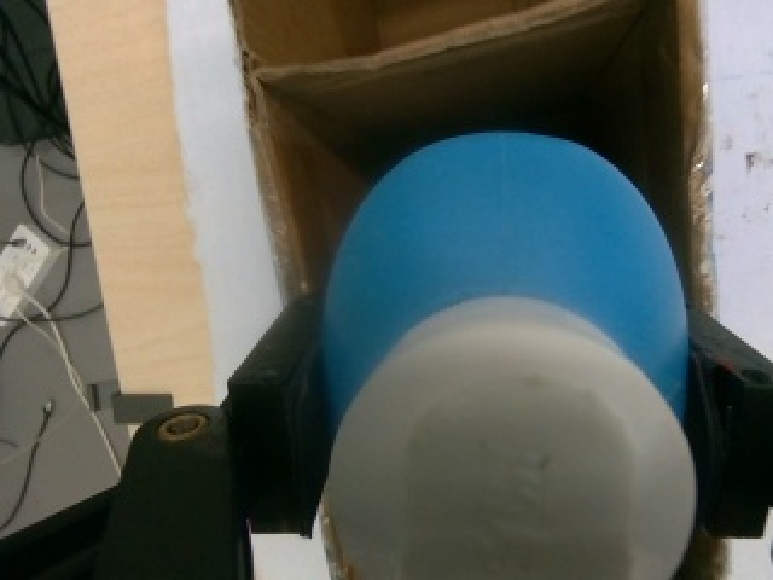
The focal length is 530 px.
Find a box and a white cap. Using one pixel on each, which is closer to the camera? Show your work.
Box: at (382, 76), depth ≈ 12.8 cm
White cap: at (510, 472), depth ≈ 5.9 cm
Comparison: 5.9 < 12.8
Closer: white cap
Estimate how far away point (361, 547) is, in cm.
6.2
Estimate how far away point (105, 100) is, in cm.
32.8
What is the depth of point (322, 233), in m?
0.15
